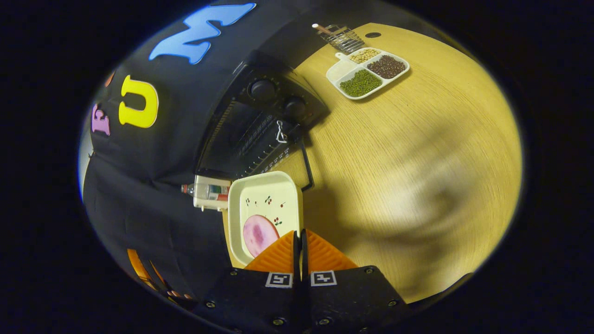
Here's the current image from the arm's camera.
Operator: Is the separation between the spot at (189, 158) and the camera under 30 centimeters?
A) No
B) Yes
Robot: A
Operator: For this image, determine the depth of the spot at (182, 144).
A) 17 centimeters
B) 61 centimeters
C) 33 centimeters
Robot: B
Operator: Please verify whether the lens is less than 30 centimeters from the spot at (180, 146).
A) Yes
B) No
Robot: B
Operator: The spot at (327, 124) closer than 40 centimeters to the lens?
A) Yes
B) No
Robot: A
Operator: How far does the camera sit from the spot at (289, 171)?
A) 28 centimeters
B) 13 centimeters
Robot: A
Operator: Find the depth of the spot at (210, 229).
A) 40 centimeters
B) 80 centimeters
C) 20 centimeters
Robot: B
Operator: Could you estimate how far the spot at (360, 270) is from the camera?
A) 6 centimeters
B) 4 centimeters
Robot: A
